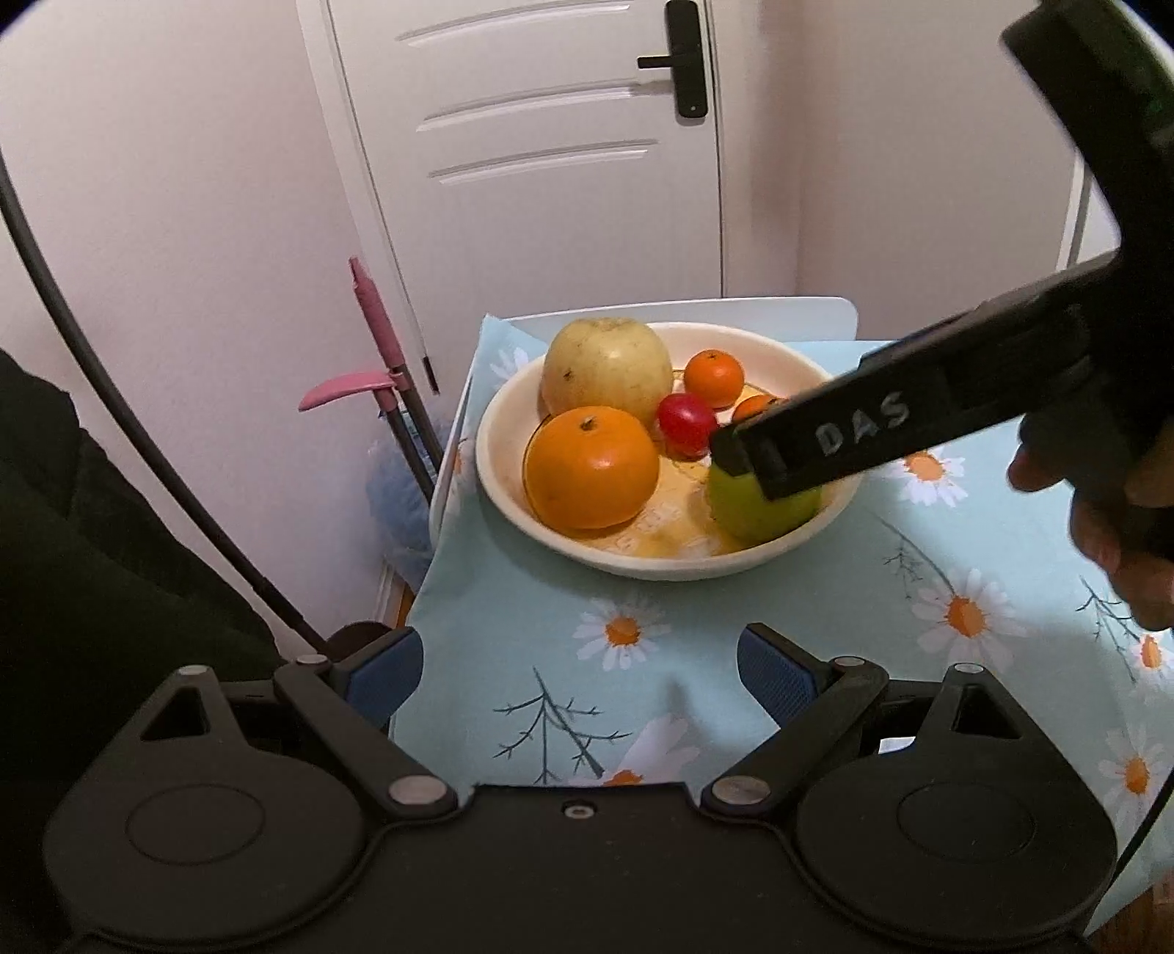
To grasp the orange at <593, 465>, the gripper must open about 63mm.
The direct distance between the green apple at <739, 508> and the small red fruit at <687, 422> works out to 69mm.
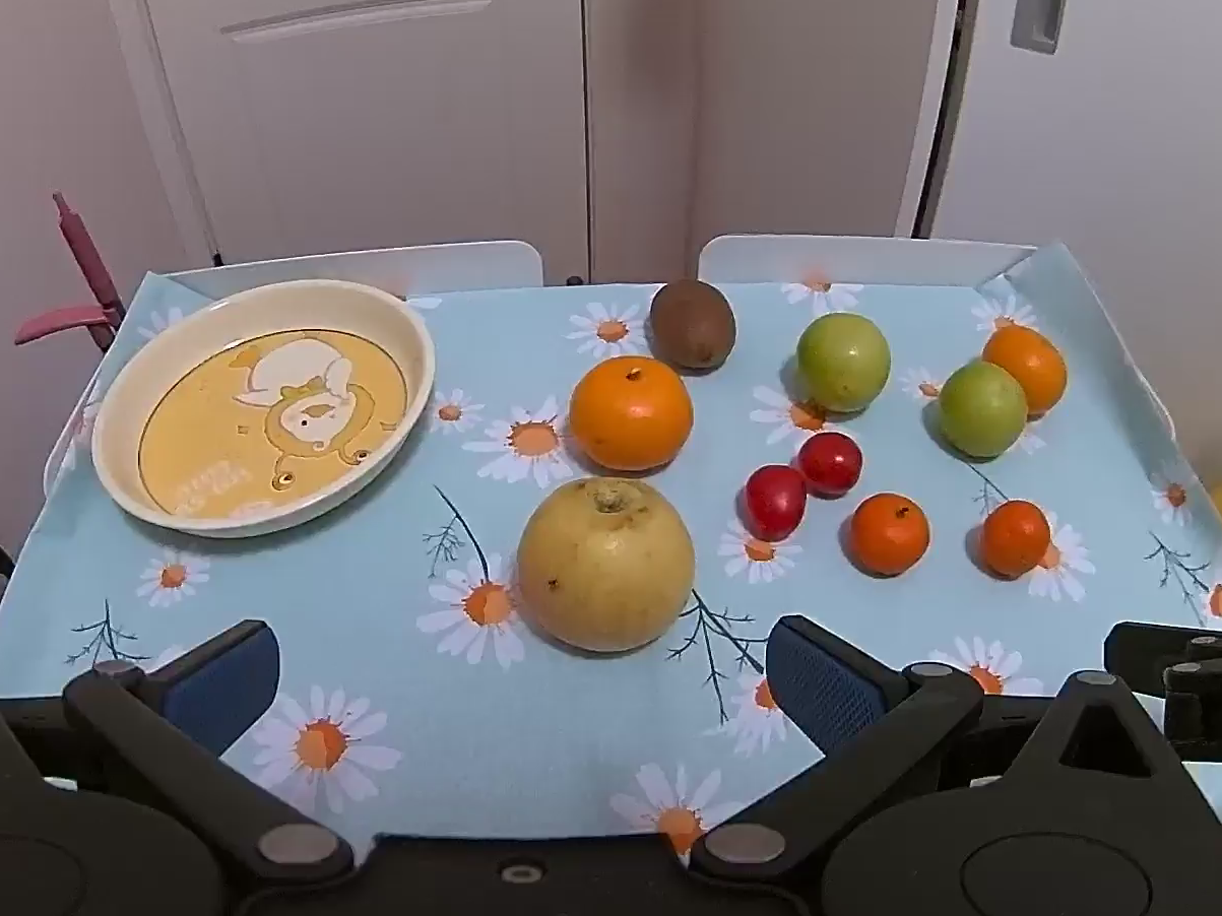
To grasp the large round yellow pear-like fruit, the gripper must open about 71mm.
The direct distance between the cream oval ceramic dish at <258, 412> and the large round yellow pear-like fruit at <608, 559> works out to 245mm.
